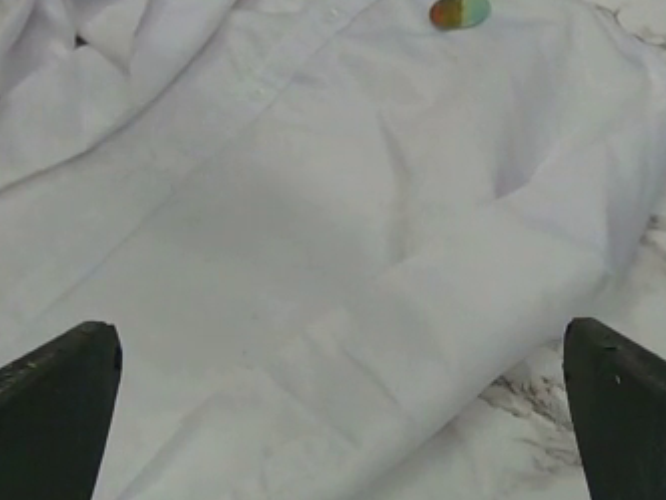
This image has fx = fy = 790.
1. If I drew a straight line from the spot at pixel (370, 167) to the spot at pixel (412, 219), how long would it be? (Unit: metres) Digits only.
0.056
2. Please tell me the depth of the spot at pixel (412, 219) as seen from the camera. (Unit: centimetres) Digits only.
47.2
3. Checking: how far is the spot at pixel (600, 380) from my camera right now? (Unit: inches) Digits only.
4.9
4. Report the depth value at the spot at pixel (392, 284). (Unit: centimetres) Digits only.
43.7
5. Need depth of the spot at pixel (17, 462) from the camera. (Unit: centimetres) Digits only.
10.9
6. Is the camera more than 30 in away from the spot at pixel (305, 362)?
No
